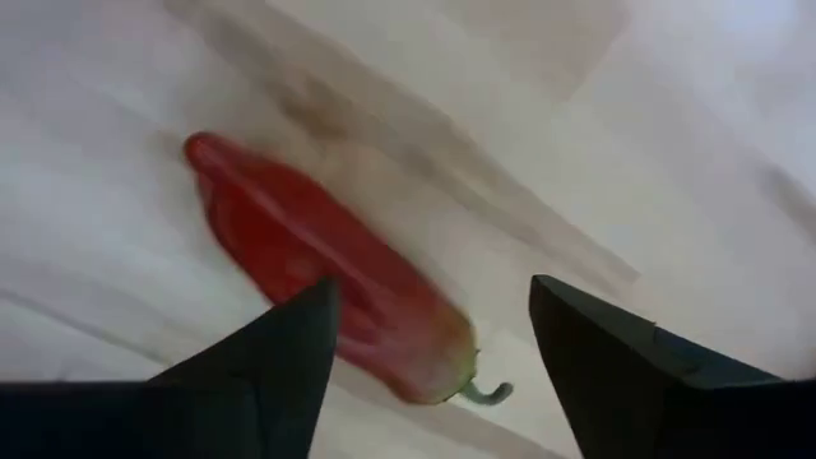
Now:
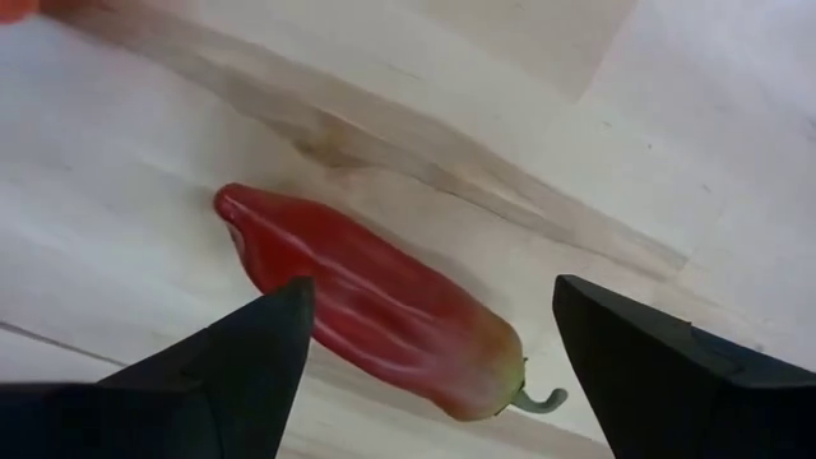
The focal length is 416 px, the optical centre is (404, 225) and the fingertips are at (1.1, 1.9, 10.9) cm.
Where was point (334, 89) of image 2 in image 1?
[330, 55]
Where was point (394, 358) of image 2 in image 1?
[351, 331]
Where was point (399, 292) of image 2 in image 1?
[365, 267]
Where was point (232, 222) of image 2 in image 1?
[202, 175]
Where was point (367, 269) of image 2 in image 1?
[335, 239]
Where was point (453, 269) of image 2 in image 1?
[417, 255]
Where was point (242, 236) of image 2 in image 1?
[211, 188]
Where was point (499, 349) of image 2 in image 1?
[454, 338]
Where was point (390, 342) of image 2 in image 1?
[351, 318]
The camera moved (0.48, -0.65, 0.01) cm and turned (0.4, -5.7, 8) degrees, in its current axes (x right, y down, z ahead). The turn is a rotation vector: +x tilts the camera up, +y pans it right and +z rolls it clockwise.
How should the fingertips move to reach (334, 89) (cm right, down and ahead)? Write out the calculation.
Match in image 1: (330, 55)
Lens distortion: small
Without the rotation = (330, 55) rotated by (-0.4, 5.7, -8) degrees = (350, 70)
Parallax in y = 70 - 89 = -19 px
Pixels from centre = 70 - 225 = -155 px
Depth = (focal length * move down - pixels from centre * move ahead) / parallax = (416 * (-0.65) - (-155) * 0.01) / (-19) = (-270.4 - (-1.55)) / (-19) = -268.85 / (-19) = 14.2 cm
Right of the camera = (x - centre x) * depth / focal length = (334 - 404) * 14.2 / 416 = -2.4 cm
Down from the camera = (y - centre y) * depth / focal length = (89 - 225) * 14.2 / 416 = -4.6 cm
From the fingertips = (right, down, depth) - fingertips = (-2.4, -4.6, 14.2) - (1.1, 1.9, 10.9) = (-3.5, -6.5, 3.3) cm
Is that point where the fingertips would close? no
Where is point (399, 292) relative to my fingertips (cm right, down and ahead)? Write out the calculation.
Match in image 1: (365, 267)
Lens distortion: small
Without the rotation = (365, 267) rotated by (-0.4, 5.7, -8) degrees = (413, 272)
Parallax in y = 272 - 292 = -20 px
Pixels from centre = 272 - 225 = 47 px
Depth = (focal length * move down - pixels from centre * move ahead) / parallax = (416 * (-0.65) - 47 * 0.01) / (-20) = (-270.4 - 0.47) / (-20) = -270.87 / (-20) = 13.5 cm
Right of the camera = (x - centre x) * depth / focal length = (399 - 404) * 13.5 / 416 = -0.2 cm
Down from the camera = (y - centre y) * depth / focal length = (292 - 225) * 13.5 / 416 = 2.2 cm
From the fingertips = (right, down, depth) - fingertips = (-0.2, 2.2, 13.5) - (1.1, 1.9, 10.9) = (-1.3, 0.3, 2.6) cm
Is that point where the fingertips would close? no
